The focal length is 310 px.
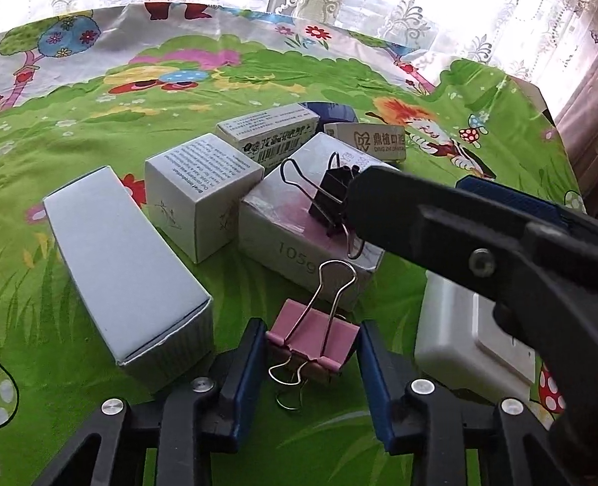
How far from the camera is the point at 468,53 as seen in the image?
0.55 m

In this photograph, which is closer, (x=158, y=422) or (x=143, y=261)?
(x=158, y=422)

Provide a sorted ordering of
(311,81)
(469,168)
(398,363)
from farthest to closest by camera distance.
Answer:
1. (311,81)
2. (469,168)
3. (398,363)

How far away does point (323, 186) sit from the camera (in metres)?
0.12

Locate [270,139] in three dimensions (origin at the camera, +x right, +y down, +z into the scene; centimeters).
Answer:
(-1.7, -6.4, 18.2)

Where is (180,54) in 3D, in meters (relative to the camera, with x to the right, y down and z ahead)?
(-0.155, -0.243, 0.325)

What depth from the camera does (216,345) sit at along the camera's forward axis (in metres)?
0.12

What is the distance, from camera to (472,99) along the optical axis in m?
0.38

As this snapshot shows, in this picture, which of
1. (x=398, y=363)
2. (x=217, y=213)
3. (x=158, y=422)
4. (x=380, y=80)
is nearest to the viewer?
(x=158, y=422)

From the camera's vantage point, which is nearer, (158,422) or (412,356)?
(158,422)

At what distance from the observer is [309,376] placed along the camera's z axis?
0.11 metres

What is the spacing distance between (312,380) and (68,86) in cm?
36.7

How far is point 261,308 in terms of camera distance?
138 mm

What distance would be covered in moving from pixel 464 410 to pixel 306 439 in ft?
0.21

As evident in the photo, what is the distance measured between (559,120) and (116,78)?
1.12 metres

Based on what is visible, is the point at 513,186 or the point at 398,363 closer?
the point at 398,363

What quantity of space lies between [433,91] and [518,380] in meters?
0.46

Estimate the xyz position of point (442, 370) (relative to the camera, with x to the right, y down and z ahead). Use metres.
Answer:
(0.065, 0.058, 0.120)

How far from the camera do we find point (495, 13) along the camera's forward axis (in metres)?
0.47

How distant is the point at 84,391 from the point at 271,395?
0.255 feet

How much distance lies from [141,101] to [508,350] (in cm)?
33.1

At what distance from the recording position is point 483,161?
0.33 m

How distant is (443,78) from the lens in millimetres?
409
